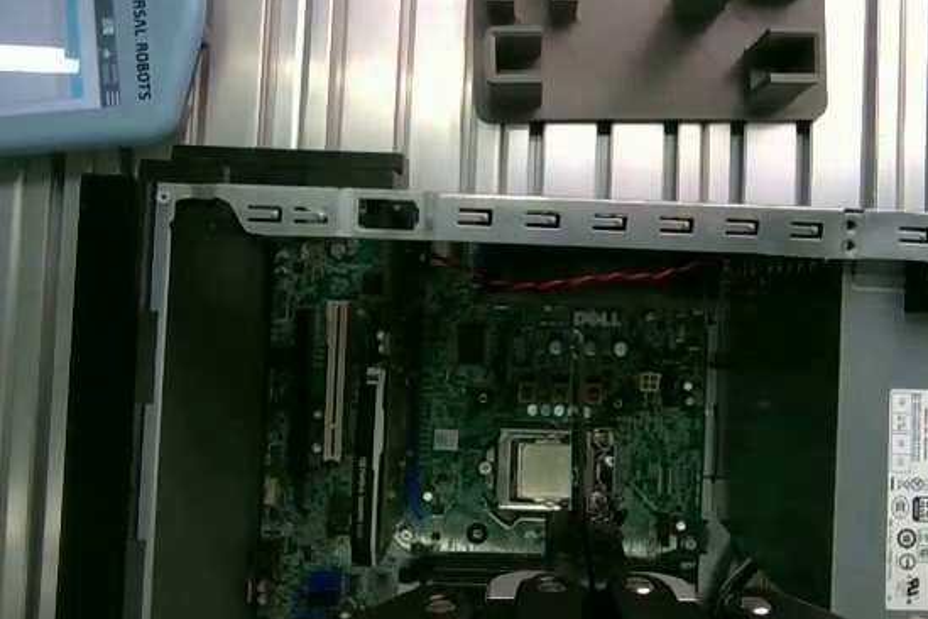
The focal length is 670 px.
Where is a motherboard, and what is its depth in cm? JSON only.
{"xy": [509, 369], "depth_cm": 37.3}
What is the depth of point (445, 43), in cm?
39.1
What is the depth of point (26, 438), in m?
0.38
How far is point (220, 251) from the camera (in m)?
0.28
